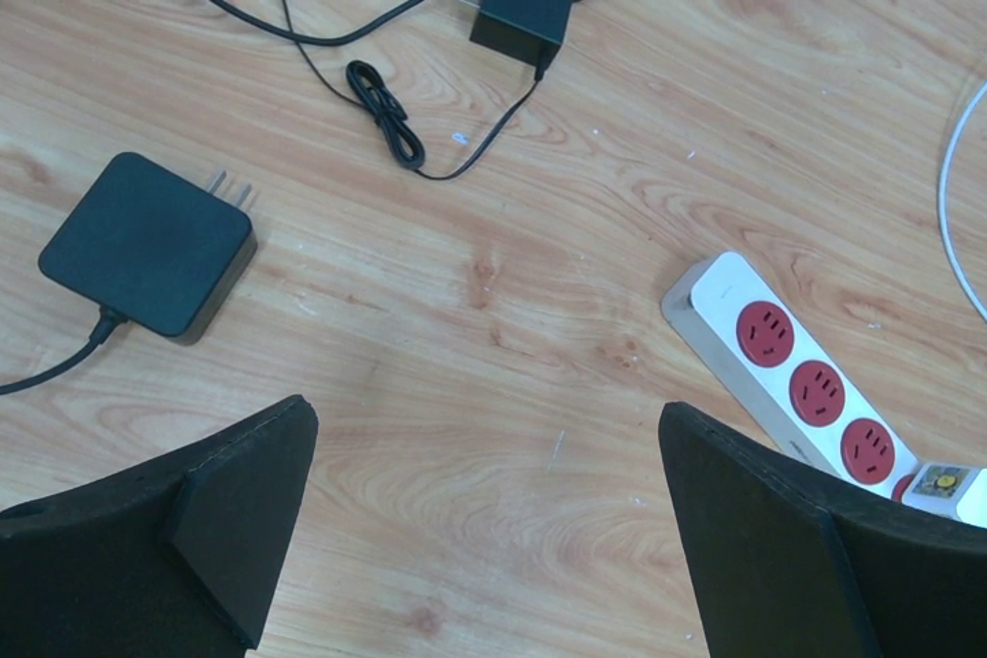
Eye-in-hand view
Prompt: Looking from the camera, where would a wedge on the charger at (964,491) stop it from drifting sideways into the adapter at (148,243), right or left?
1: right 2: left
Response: 2

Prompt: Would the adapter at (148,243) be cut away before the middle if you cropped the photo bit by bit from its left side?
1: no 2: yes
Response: 2

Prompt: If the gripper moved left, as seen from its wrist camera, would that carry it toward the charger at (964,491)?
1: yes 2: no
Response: 2

